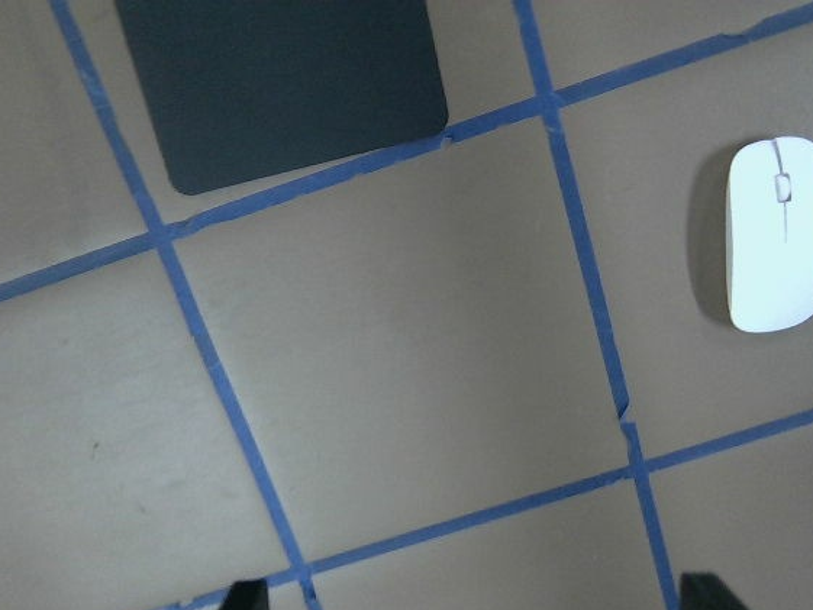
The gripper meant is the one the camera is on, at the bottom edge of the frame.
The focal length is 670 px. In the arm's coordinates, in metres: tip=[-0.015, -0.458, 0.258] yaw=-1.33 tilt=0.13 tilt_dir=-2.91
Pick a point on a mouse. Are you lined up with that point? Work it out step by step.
Mouse: at (780, 196)
Spot straight below the gripper: (441, 346)
Error right in the image ≈ 0.190 m
Error up in the image ≈ 0.090 m
Image right, in the arm's axes = (cos(yaw), sin(yaw)) = (cos(-1.33), sin(-1.33)) = (0.238, -0.971)
Image up, in the arm's axes = (-sin(yaw), cos(yaw)) = (0.971, 0.238)
Move = error right × image right + error up × image up = 0.190 × (0.238, -0.971) + 0.090 × (0.971, 0.238) = (0.133, -0.163) m
Goal = tip + move = (-0.015, -0.458) + (0.133, -0.163) = (0.118, -0.621) m
Distance to move = √(0.133² + (-0.163)²) = 0.210 m
Lined up (within 0.02 m)? 0.210 ≥ 0.02, so no
